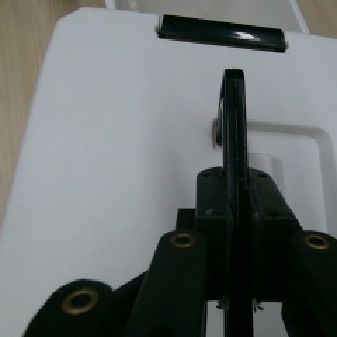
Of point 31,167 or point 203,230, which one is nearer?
point 203,230

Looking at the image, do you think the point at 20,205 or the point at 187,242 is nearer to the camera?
the point at 187,242

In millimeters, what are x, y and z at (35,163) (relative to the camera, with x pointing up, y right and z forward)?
(2, -49, 119)

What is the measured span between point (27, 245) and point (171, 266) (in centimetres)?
6.0

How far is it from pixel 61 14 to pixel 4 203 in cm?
25.3

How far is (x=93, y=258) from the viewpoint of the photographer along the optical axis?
102mm

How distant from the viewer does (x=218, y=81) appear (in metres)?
0.15

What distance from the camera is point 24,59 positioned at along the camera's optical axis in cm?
38.1

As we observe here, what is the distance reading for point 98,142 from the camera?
0.13 meters

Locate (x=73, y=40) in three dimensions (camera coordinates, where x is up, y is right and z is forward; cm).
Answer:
(6.3, -4.6, 15.5)

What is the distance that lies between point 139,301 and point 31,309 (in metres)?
0.06

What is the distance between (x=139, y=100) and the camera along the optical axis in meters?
0.14

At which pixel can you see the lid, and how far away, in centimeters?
[114, 155], 12.4 centimeters

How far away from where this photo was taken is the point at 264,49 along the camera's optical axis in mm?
160

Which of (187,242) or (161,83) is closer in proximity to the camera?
(187,242)

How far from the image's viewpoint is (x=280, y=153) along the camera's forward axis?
0.462ft

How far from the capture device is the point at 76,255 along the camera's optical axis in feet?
0.34

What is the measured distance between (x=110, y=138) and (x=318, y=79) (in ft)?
0.36
